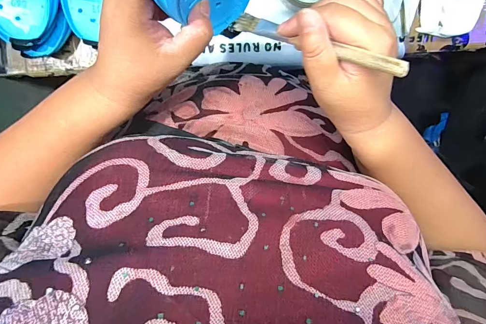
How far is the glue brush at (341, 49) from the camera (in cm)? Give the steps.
Edge pixels: (233, 22), (409, 68)
Real size across the view ~ 14.0 cm
Size in the image = sqrt((409 - 233)**2 + (68 - 22)**2) = 182 px
Focal length ~ 320 px
Distance = focal length * real size / size in the image = 320 * 14.0 / 182 = 24.6 cm
